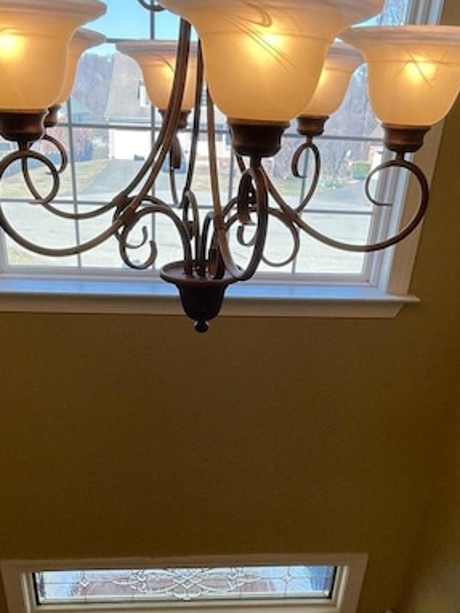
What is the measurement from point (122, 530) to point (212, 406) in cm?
63

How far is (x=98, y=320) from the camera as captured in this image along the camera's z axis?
85.6 inches

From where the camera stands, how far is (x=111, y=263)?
2.27 metres

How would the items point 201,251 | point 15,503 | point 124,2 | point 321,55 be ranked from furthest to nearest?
point 15,503 → point 124,2 → point 201,251 → point 321,55

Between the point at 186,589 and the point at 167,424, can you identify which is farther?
the point at 186,589

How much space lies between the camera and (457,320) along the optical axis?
7.57 feet

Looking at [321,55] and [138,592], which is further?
[138,592]

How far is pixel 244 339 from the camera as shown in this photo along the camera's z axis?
225cm

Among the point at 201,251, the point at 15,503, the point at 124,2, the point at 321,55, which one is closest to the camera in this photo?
the point at 321,55

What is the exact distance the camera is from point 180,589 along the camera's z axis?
283 centimetres

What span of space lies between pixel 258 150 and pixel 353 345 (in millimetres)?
1484

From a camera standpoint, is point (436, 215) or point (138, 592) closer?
point (436, 215)

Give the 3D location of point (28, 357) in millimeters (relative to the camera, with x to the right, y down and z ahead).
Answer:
(-650, 170, 2200)

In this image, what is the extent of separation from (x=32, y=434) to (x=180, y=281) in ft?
4.92

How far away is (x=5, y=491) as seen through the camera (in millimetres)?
2398

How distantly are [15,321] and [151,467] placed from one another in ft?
2.32

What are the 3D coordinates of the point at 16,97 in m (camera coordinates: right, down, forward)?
(-0.28, -0.27, 0.95)

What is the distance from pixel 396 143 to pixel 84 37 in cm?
53

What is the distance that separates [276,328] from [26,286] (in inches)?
31.5

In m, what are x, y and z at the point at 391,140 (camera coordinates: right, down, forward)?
(0.24, -0.24, 1.08)

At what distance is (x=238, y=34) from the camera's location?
815mm

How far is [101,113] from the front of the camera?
215cm

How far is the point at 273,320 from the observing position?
2.22 m
